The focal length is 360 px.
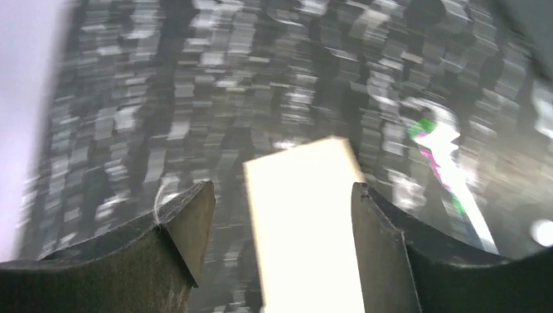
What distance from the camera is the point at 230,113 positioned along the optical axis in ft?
1.537

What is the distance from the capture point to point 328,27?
405 millimetres

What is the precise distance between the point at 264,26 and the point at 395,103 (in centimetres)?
20.3

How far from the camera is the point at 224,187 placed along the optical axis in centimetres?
45.9

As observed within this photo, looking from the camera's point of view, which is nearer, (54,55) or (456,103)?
(456,103)

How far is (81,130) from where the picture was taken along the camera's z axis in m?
0.650

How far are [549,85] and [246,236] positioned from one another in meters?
0.339

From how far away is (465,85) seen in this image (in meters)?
0.319

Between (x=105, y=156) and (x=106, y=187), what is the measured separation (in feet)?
0.167

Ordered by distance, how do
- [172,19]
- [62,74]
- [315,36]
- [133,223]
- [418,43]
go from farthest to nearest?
[62,74]
[172,19]
[315,36]
[418,43]
[133,223]

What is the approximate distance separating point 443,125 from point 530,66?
86 mm

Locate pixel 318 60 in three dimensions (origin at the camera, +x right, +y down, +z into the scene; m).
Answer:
(0.049, -0.111, 0.407)

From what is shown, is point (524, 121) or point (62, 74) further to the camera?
point (62, 74)

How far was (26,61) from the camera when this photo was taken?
0.733 m

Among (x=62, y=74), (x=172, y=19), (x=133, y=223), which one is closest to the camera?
(x=133, y=223)

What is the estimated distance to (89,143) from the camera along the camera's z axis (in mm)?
630

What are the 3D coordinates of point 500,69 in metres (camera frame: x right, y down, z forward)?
(0.200, -0.077, 0.305)

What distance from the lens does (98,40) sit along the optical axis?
659mm

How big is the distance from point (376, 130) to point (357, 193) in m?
0.238

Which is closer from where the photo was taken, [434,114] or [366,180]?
[434,114]

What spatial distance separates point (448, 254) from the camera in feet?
0.227

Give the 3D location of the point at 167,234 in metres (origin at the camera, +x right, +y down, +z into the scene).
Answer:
(-0.029, 0.021, 0.100)

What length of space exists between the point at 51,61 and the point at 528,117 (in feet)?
2.680
